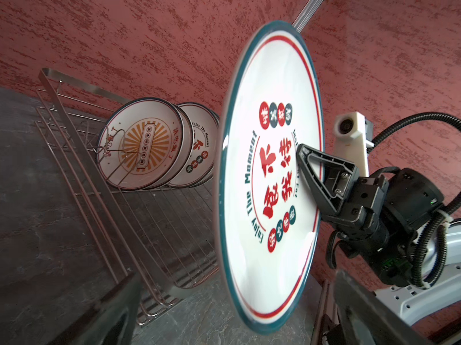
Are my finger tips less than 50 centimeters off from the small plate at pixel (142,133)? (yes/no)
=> yes
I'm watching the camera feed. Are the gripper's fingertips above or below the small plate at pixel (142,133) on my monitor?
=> below
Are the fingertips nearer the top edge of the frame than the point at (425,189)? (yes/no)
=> no
